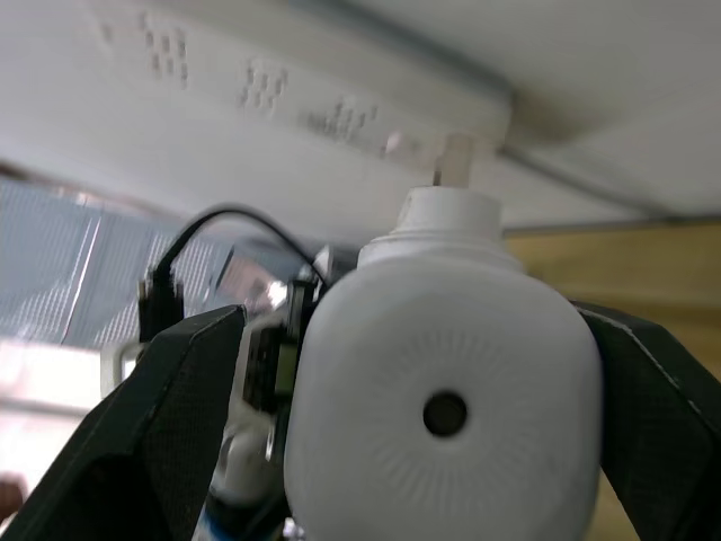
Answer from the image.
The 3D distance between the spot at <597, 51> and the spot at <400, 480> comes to 14.4 cm.
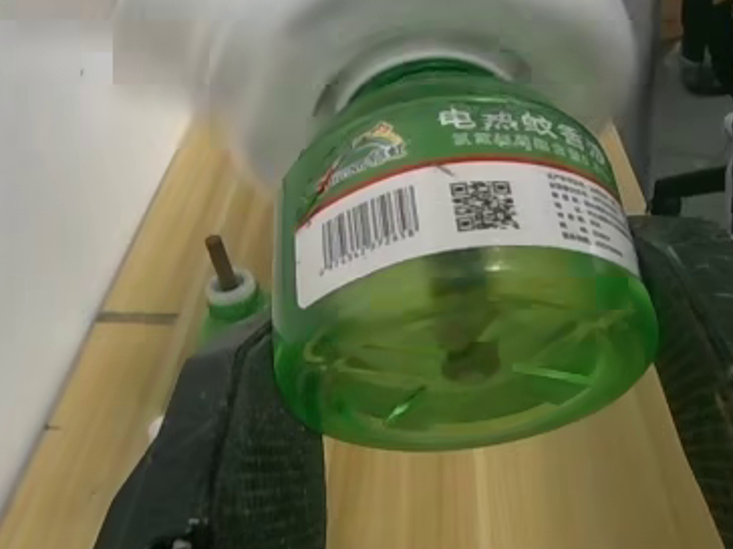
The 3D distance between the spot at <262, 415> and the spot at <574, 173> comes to 3.9 cm.
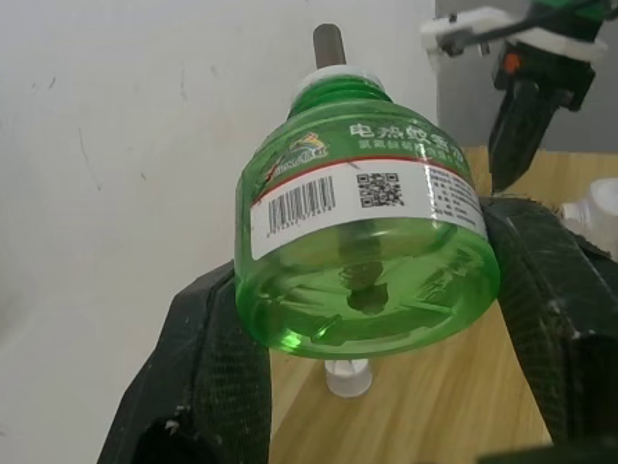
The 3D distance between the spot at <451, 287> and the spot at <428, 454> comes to 25.3 cm.
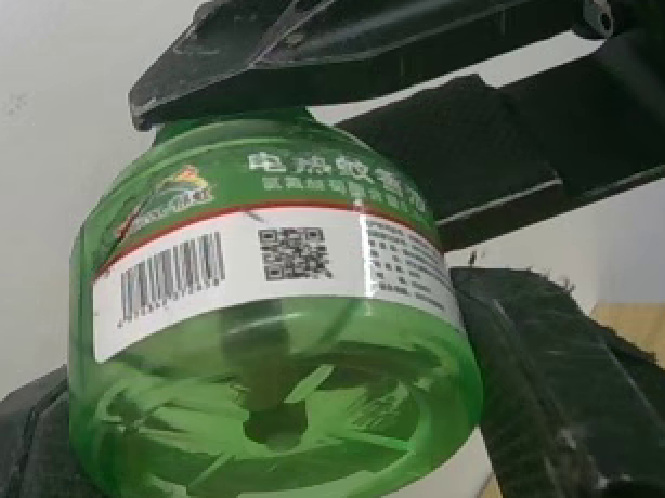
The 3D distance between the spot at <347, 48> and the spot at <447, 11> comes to 1.1 cm.
